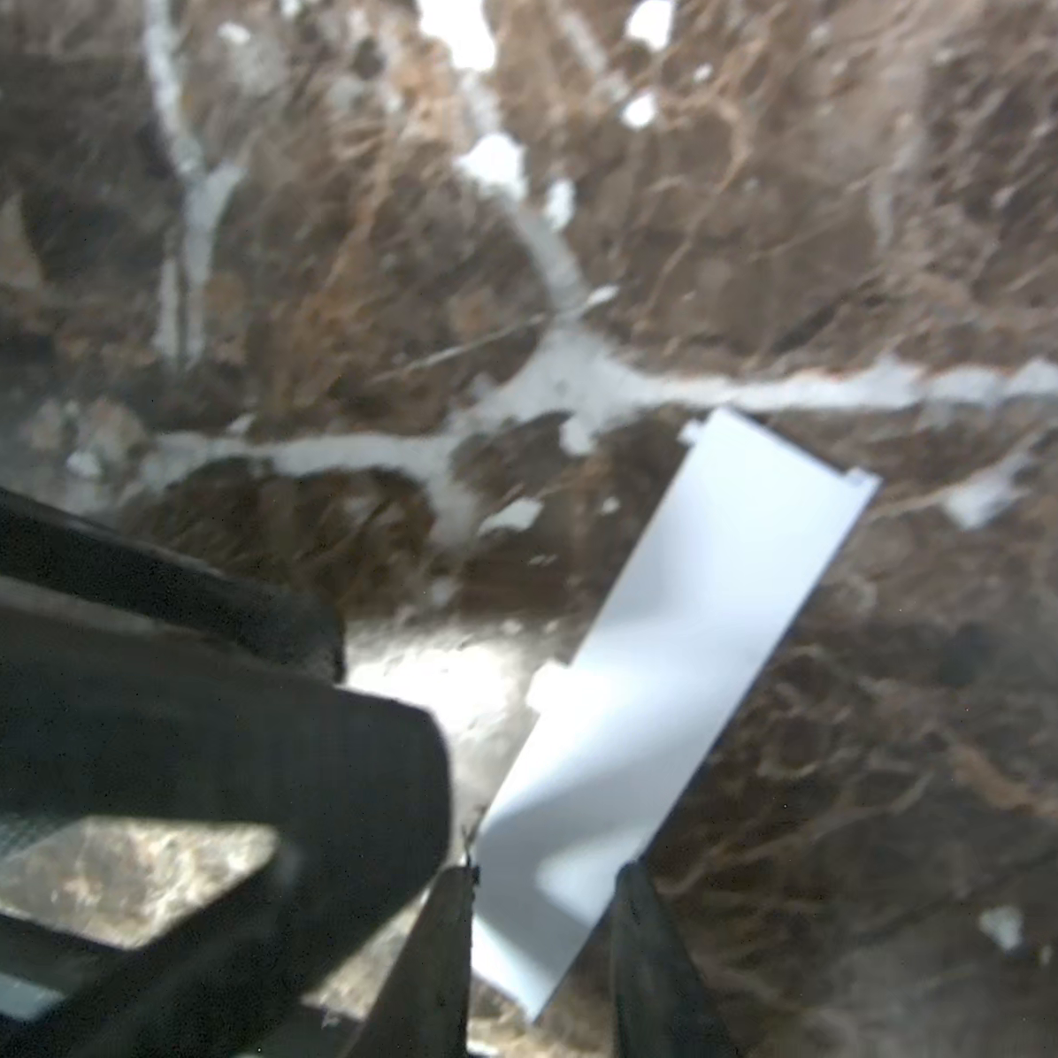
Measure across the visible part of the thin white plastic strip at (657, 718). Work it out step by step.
Physical size ≈ 2.5 cm
Opposite edges: (572, 663), (708, 751)
Apparent size = sqrt((708 - 572)^2 + (751 - 663)^2) = 162 px
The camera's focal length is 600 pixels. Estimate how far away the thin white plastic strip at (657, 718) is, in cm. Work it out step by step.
Depth = focal length * physical size / apparent size = 600 * 2.5 / 162 = 9.3 cm
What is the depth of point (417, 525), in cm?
9.8
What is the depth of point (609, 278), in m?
0.087
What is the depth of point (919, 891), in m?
0.090
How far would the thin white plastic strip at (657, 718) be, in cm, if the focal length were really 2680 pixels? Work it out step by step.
Depth = focal length * physical size / apparent size = 2680 * 2.5 / 162 = 41.4 cm
